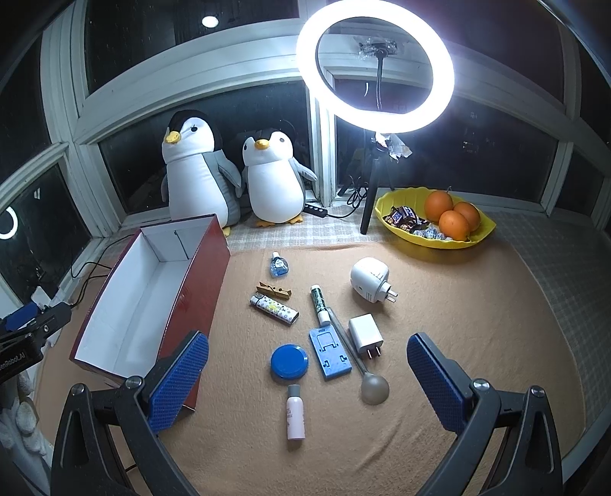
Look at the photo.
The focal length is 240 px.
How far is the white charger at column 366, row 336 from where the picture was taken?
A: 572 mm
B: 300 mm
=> B: 300 mm
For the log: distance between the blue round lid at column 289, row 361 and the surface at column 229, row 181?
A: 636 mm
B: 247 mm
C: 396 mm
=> C: 396 mm
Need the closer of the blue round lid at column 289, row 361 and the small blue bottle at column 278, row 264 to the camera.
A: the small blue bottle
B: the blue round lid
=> B: the blue round lid
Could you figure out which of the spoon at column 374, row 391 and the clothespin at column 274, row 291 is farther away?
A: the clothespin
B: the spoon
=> A: the clothespin
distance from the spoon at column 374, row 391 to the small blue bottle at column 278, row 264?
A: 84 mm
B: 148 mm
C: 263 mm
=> C: 263 mm
